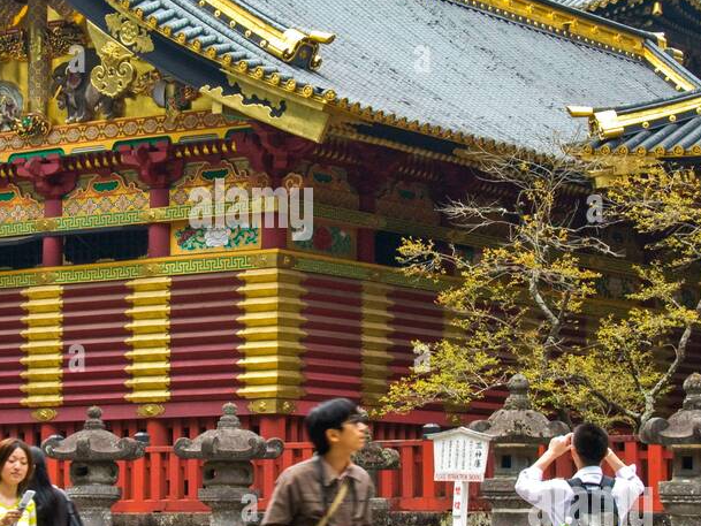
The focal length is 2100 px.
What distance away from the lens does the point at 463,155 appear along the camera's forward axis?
85.0 feet

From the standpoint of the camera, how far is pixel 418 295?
27.6 metres

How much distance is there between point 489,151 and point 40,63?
5.93 metres

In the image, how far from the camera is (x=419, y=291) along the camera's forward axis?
27.6 m

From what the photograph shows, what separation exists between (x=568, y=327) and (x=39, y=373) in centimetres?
735

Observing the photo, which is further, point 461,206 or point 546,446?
point 461,206

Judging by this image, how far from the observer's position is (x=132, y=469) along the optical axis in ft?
75.8

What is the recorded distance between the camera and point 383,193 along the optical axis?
26941mm

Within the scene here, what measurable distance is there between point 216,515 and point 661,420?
4.38m

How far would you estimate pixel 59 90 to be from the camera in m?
26.8

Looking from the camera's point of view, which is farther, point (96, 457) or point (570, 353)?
point (570, 353)

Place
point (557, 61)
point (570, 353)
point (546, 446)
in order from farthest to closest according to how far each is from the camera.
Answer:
point (557, 61), point (570, 353), point (546, 446)

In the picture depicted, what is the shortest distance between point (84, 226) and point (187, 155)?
1900 mm

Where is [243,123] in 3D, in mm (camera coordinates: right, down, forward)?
(-1257, -1637, 24609)

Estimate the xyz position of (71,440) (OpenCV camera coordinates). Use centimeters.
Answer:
(-283, 180, 2123)

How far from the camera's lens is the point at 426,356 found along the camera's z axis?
26074 millimetres

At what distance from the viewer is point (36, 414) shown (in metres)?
27.0

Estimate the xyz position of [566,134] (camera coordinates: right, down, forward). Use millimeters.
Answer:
(2967, -1770, 28971)

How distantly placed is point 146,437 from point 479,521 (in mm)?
6892

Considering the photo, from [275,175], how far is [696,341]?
8765 millimetres

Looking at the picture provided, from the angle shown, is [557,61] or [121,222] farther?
[557,61]

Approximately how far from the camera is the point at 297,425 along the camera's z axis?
2534cm

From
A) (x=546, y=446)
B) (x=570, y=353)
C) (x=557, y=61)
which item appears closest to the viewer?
(x=546, y=446)
